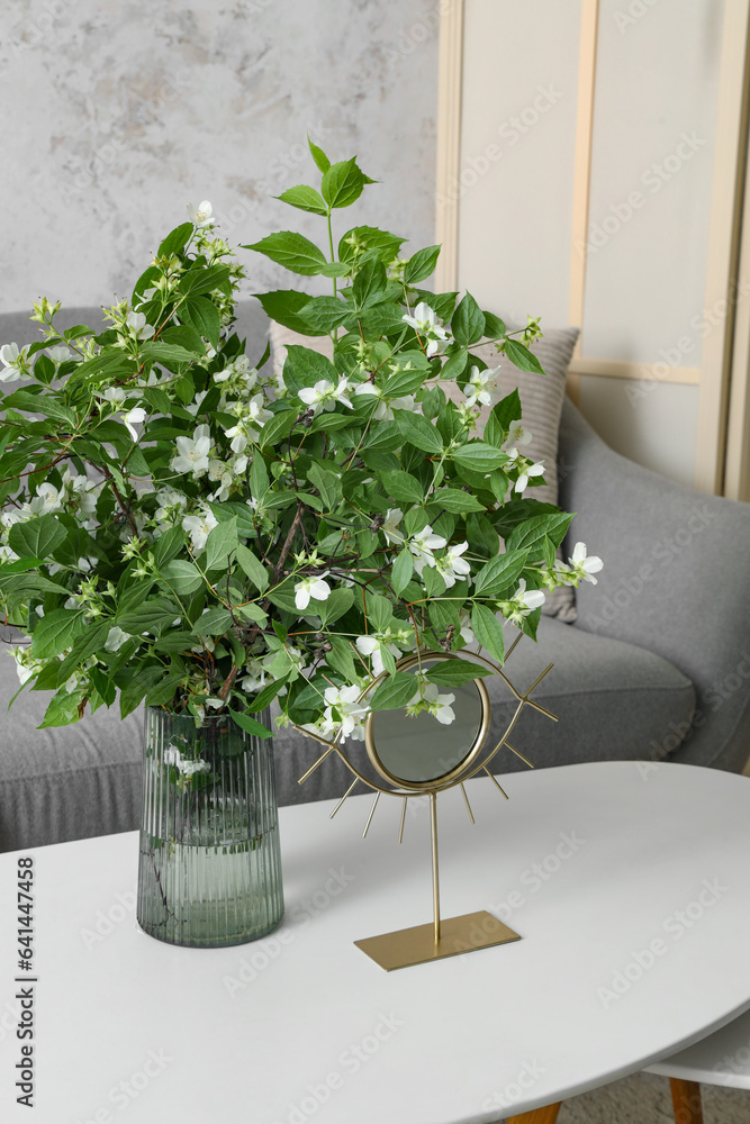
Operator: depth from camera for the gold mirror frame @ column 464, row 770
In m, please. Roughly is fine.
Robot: 1.5 meters
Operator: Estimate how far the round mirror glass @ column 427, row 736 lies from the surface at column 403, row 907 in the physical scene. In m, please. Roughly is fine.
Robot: 0.2 meters
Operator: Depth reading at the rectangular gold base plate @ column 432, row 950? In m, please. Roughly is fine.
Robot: 1.5 meters
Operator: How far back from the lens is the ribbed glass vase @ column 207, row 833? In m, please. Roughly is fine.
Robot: 1.4 meters
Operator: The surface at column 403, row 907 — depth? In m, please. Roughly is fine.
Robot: 1.6 meters
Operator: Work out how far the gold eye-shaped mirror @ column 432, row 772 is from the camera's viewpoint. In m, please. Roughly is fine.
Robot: 1.5 meters
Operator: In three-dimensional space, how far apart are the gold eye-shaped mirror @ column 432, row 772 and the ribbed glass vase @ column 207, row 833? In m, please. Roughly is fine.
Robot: 0.2 meters
